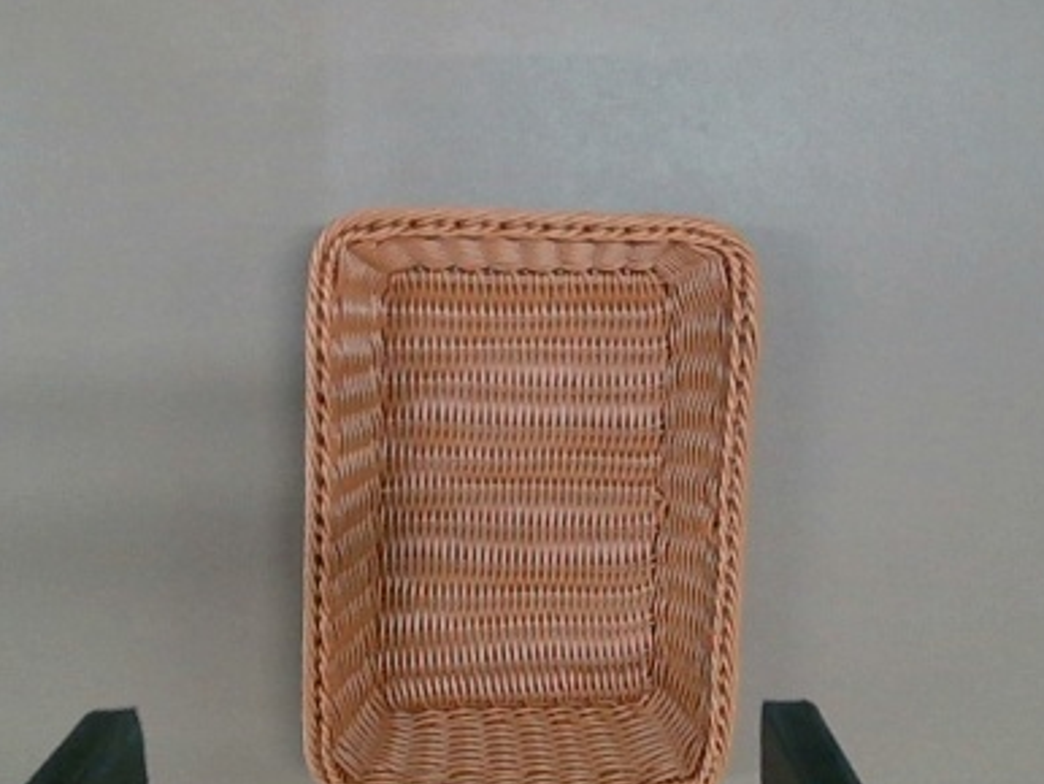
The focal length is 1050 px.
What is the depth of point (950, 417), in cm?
64.2
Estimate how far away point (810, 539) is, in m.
0.65
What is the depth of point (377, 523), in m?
0.62
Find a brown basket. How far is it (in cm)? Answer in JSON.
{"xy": [531, 379], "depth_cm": 62.4}
